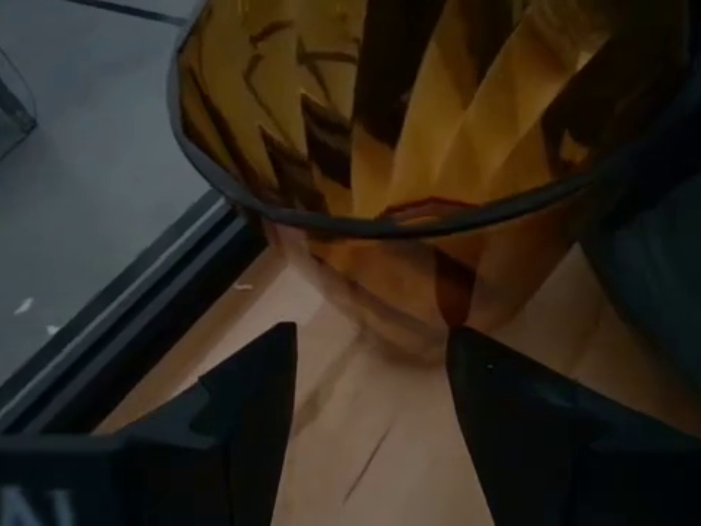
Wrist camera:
(1) The point at 164,276 or the point at 433,162: which one is farther away from the camera? Answer in a sentence.
Solution: The point at 164,276 is further away.
(2) Checking: how far is the point at 320,389 from the point at 609,265 (inches)? Answer in a sentence.
Solution: I'd say 4.1 in.
(3) How far from the point at 67,234 is the point at 433,162 (inches)? Answer in a sentence.
Solution: They're about 66.9 in apart.
